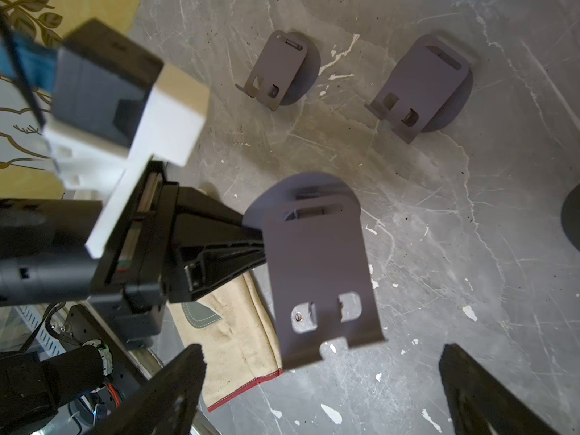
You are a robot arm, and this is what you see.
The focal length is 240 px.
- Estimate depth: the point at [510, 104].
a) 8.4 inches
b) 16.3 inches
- a) 8.4 inches
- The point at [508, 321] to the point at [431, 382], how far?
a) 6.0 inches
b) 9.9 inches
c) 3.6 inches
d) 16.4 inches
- c) 3.6 inches
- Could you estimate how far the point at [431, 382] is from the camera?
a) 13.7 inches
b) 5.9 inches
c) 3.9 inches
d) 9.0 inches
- d) 9.0 inches
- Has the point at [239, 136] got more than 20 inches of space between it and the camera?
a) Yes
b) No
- b) No
